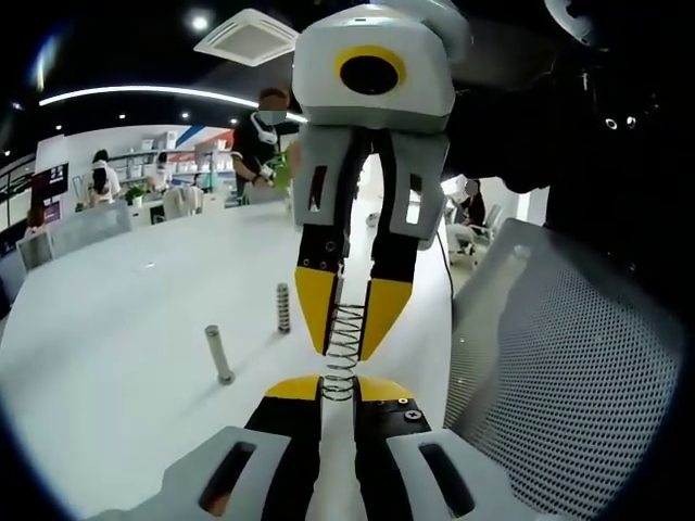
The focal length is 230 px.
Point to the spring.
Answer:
(339,380)

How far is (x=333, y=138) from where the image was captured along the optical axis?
113 mm

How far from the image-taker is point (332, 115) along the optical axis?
10.1 centimetres

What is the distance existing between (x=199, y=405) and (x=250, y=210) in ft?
3.980

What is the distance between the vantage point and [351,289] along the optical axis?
36.7 cm

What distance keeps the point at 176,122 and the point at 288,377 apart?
5483 millimetres

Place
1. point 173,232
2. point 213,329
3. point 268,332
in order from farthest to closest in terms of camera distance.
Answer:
point 173,232, point 268,332, point 213,329

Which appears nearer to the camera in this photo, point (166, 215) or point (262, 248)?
point (262, 248)

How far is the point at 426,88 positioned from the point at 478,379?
0.240 metres

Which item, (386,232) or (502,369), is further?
(502,369)

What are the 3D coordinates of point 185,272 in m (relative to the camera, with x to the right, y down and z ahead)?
(-0.309, 0.009, 0.374)

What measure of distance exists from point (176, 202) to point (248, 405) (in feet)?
9.931

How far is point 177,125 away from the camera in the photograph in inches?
125.58

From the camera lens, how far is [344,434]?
0.455 feet

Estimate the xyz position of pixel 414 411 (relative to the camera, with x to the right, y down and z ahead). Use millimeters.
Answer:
(27, 54, 72)

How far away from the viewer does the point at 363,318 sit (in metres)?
0.116

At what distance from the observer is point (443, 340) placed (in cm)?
25.2

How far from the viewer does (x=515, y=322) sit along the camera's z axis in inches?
7.38
